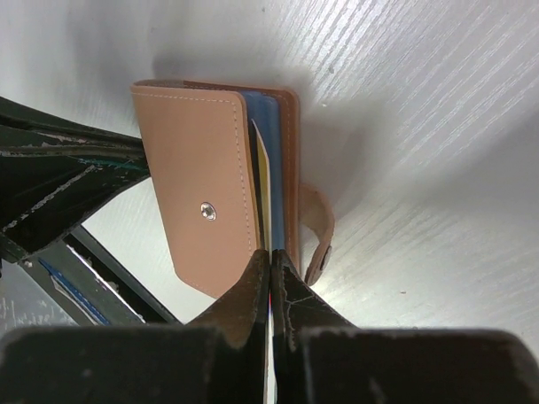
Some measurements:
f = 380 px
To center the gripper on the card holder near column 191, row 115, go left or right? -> Left
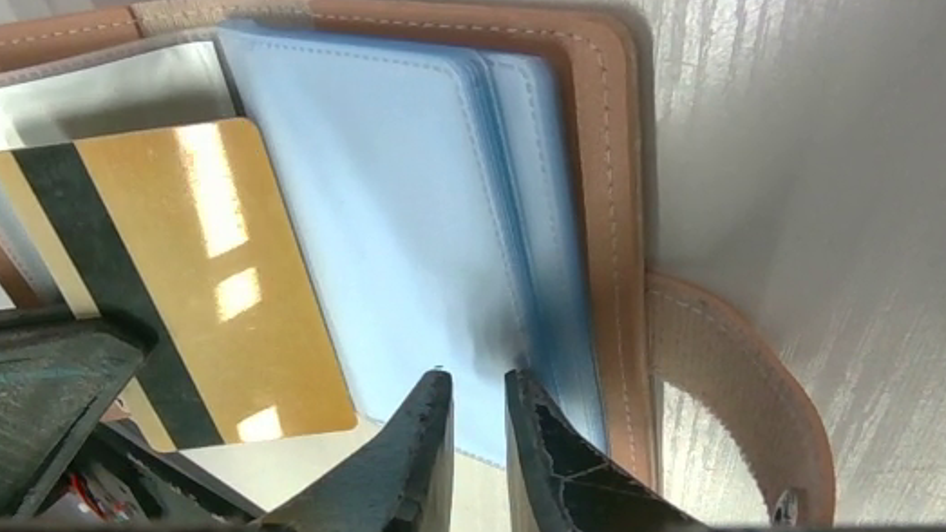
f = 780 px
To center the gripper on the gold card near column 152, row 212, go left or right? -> Left
